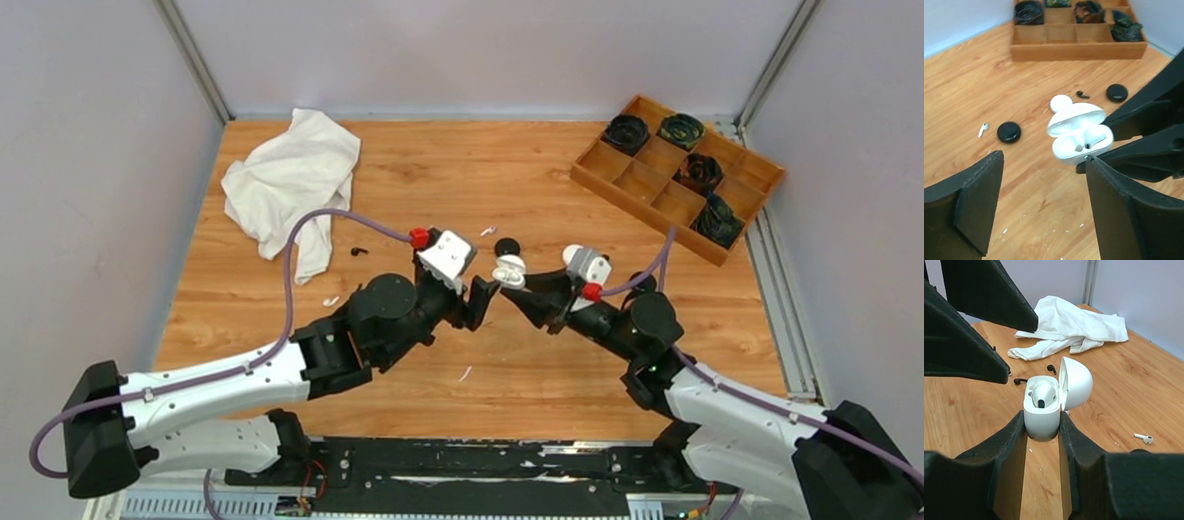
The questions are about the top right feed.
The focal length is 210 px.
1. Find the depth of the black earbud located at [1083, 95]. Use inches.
19.5 in
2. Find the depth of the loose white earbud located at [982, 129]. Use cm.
43.4 cm
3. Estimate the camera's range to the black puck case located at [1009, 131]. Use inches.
16.4 in
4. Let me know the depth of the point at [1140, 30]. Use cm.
55.1 cm
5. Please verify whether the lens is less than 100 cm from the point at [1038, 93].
yes
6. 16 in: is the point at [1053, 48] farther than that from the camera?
yes
